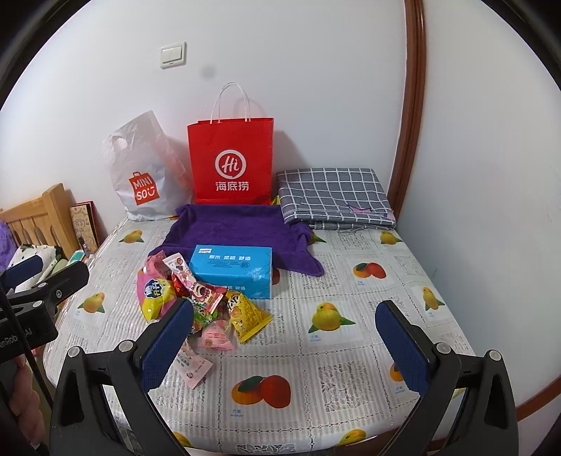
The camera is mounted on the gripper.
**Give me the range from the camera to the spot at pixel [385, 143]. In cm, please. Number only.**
66.1

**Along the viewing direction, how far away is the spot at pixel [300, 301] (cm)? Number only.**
39.1

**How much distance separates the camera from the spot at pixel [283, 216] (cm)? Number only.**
60.3

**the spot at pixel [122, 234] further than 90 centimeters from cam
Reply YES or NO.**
NO

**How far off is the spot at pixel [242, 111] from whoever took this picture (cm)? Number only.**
57.1

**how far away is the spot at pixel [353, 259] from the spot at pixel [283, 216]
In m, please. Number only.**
0.230

